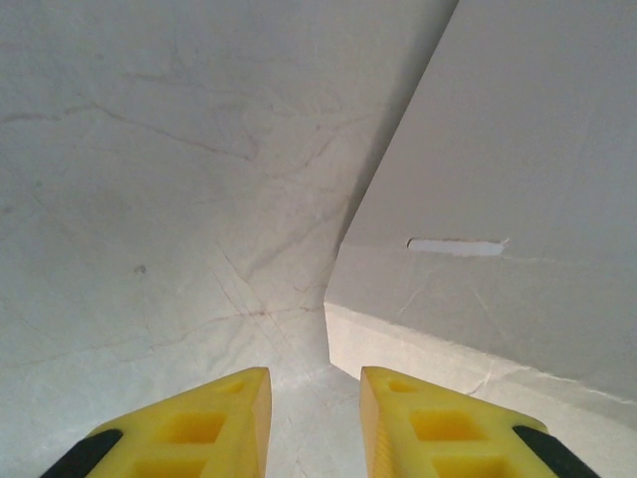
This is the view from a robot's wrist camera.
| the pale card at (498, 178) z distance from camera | 0.13m. |
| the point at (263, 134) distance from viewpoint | 0.17m. |
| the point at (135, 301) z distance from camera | 0.15m. |
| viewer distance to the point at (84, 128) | 0.14m. |
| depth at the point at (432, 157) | 0.16m. |
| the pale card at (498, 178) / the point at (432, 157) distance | 0.04m. |
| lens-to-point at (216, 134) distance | 0.16m. |
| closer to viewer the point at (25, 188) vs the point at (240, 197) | The point at (25, 188). |
